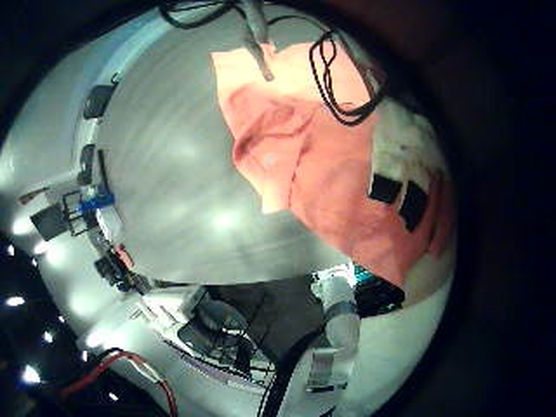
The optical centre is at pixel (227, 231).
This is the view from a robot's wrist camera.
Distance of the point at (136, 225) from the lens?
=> around 57.8 centimetres
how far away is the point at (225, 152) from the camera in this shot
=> around 26.8 centimetres
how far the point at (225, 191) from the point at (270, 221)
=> around 12.8 centimetres
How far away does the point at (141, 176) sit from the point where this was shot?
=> around 42.7 centimetres
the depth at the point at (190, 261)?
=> around 47.2 centimetres
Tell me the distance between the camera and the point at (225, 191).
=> around 30.6 centimetres
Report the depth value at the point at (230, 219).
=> around 32.9 centimetres
